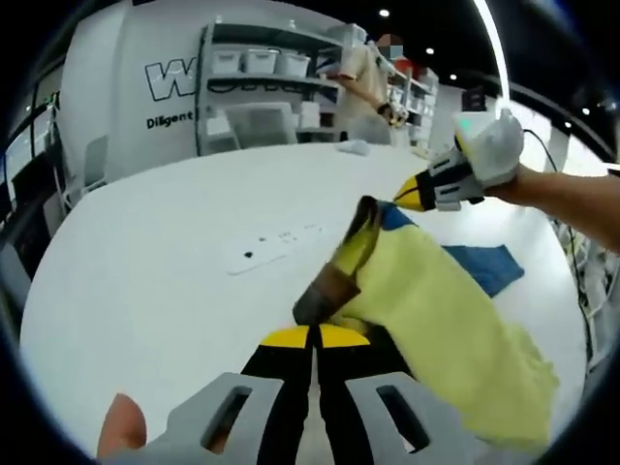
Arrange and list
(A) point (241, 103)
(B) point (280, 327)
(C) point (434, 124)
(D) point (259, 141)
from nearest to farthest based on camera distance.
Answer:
(B) point (280, 327), (D) point (259, 141), (A) point (241, 103), (C) point (434, 124)

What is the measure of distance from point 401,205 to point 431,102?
16.827ft

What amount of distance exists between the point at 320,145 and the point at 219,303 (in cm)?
83.0

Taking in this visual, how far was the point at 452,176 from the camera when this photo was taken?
8.02 inches

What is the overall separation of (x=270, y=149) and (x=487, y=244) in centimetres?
73.7

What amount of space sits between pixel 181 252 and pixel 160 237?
0.061 m

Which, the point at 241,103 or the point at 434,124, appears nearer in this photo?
the point at 241,103

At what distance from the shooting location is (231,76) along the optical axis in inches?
48.45

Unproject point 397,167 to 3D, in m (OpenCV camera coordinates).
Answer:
(0.304, -0.238, 0.687)

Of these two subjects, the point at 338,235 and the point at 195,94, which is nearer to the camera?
the point at 338,235

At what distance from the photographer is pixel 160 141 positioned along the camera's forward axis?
1558 mm

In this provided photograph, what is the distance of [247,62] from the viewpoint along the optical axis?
1.260 meters

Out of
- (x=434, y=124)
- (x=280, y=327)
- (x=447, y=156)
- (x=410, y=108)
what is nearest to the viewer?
(x=280, y=327)

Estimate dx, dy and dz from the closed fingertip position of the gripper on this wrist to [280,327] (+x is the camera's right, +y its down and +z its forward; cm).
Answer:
(-2.6, 3.0, 3.4)

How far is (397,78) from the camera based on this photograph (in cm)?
260.2

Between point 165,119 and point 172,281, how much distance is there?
7.456ft

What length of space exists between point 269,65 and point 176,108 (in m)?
1.068

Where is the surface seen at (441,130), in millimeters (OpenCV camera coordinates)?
(3223, -2589, 4051)

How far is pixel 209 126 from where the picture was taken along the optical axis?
1.397 metres

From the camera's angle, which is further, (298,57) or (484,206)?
(298,57)

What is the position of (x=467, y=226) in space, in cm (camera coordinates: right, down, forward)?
(32.7, -1.2, 35.2)

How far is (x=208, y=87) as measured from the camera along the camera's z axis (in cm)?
159.9

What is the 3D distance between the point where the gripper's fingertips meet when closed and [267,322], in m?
0.059

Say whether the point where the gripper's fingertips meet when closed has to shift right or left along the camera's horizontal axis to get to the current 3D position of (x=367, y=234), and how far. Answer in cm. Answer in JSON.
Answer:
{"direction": "right", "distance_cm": 5.1}

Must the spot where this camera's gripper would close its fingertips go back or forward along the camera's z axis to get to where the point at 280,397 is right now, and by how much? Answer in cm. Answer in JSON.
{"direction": "back", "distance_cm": 7.6}

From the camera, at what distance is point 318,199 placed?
37.4cm

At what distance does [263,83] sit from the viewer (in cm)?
194.1
